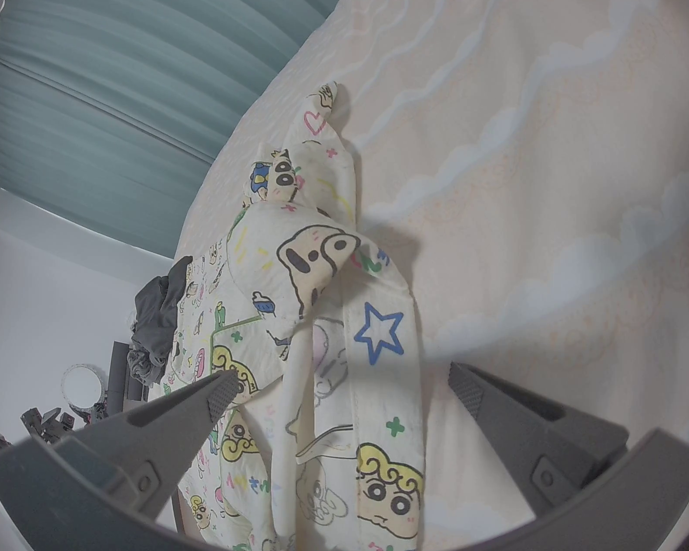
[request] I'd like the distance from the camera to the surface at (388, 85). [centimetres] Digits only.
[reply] 15.0
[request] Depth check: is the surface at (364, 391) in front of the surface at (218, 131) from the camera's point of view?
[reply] Yes
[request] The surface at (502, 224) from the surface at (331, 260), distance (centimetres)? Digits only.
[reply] 7.2
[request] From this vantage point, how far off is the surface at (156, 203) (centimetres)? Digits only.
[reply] 163.1
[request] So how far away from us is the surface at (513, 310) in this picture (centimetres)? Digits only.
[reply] 6.8
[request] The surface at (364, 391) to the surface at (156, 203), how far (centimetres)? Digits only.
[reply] 244.7
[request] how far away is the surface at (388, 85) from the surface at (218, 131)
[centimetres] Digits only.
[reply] 163.8
